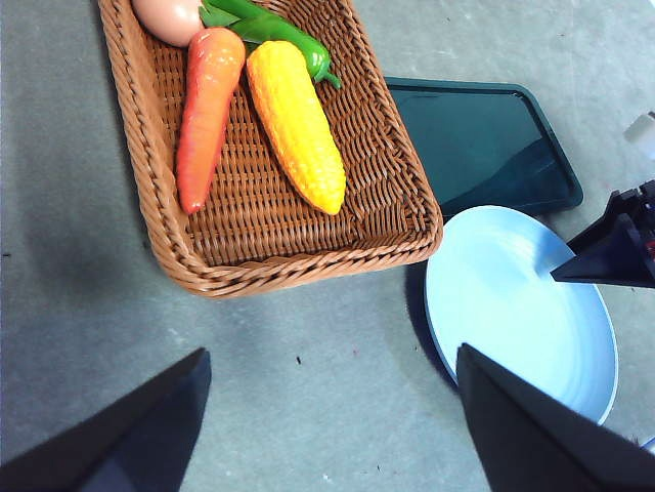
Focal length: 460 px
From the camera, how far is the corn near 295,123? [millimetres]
326

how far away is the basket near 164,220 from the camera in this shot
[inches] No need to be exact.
10

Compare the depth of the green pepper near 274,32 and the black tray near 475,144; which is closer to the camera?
green pepper

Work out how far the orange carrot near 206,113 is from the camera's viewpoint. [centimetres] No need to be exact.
31

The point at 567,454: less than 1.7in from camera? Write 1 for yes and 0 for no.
0

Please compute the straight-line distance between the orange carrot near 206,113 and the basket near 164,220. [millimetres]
100

